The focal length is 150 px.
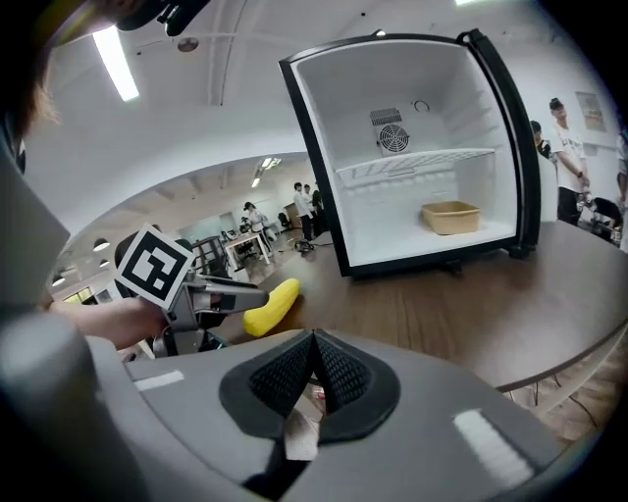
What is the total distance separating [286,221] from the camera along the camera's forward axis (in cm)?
524.1

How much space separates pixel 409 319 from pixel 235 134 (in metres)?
3.236

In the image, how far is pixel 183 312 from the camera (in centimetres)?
11.9

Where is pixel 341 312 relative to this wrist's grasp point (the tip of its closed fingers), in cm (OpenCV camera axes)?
(5.4, 4.9, 13.4)

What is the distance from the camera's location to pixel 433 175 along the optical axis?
34.1 centimetres

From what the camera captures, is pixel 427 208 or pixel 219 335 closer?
pixel 219 335

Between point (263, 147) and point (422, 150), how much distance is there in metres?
2.926

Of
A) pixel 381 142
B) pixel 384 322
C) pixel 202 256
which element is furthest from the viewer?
pixel 202 256

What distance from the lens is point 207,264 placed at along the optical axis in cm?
259.6

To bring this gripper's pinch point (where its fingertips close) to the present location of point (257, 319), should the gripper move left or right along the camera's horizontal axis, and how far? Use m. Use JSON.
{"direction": "left", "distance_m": 0.082}

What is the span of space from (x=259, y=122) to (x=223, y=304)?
3.432 meters

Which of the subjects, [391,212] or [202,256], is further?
[202,256]

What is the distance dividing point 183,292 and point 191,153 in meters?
2.929

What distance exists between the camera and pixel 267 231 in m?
4.126

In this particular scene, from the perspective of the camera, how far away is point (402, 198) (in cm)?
39.1

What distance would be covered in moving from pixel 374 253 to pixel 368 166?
6.79 inches

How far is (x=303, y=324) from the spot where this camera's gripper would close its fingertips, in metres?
0.150

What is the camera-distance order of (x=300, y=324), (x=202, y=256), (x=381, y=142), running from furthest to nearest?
1. (x=202, y=256)
2. (x=381, y=142)
3. (x=300, y=324)

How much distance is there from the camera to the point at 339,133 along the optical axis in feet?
1.199

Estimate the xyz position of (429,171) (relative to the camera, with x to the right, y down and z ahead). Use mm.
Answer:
(340, -242, 341)

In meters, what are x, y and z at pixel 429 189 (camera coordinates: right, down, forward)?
(0.345, -0.189, 0.360)

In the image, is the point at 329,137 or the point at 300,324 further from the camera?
the point at 329,137

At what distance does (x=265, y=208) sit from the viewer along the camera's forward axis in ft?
15.512

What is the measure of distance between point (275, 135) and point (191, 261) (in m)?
3.351

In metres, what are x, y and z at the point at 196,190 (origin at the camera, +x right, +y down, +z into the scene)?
(-3.248, -1.722, 3.305)

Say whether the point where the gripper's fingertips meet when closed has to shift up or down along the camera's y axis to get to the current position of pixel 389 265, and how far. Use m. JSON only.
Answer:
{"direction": "up", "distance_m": 0.030}

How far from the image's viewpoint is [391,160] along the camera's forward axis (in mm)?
226
